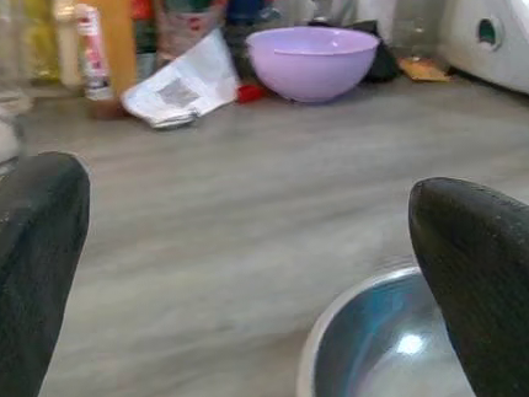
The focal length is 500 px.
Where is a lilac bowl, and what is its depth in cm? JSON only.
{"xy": [311, 64], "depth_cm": 48.3}
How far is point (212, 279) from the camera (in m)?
0.269
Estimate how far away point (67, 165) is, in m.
0.093
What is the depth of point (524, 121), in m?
0.465
